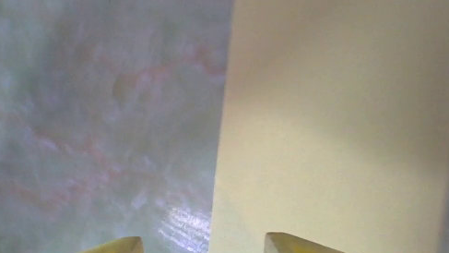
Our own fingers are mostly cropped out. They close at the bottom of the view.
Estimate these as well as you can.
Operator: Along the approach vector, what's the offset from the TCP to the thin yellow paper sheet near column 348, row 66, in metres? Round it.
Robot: 0.08 m
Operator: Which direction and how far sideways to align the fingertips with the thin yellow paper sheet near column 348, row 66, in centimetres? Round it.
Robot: right by 6 cm
